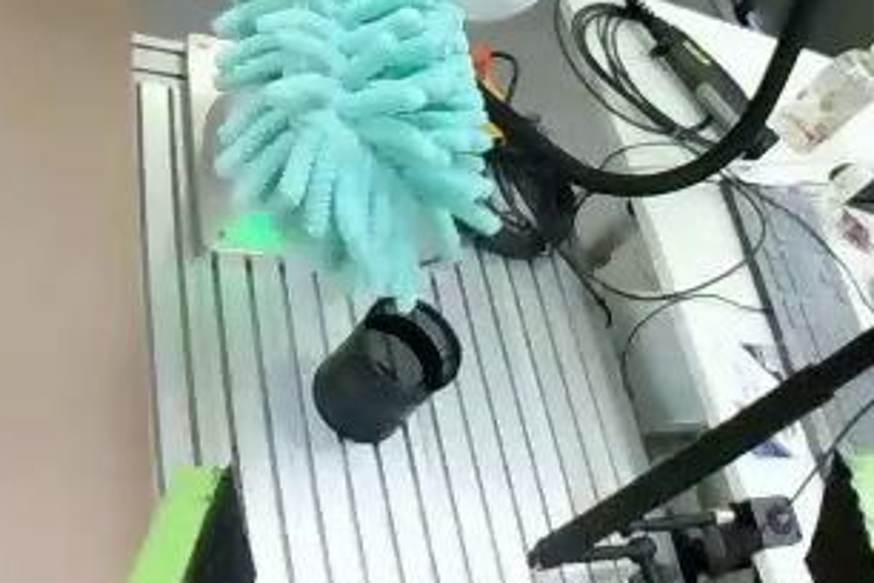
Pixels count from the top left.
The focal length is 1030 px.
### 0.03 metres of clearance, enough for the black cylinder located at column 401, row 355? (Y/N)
N.

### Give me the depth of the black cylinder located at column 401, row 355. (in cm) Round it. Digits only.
67

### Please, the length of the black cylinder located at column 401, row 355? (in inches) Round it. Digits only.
4

